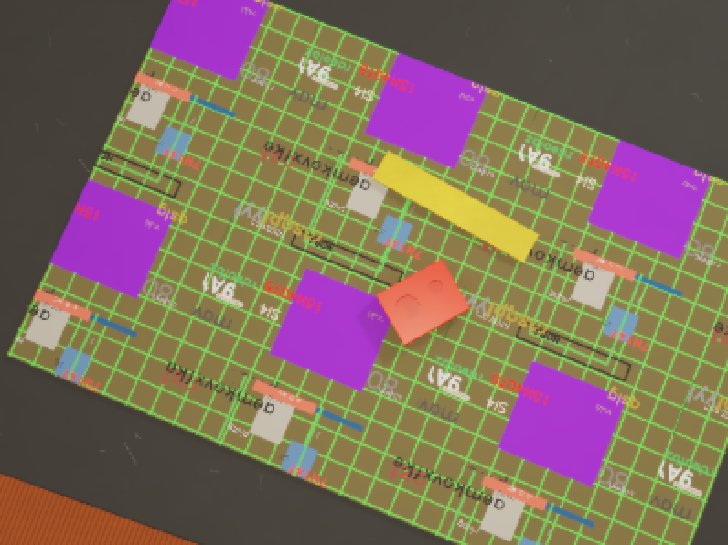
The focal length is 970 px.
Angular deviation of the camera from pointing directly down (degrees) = 9 deg
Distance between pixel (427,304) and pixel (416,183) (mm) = 105 millimeters
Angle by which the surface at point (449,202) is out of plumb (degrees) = 90 deg
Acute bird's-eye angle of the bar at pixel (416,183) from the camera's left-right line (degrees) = 30 deg
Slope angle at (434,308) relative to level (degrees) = 0 deg
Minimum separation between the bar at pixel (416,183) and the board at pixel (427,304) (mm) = 33 millimeters
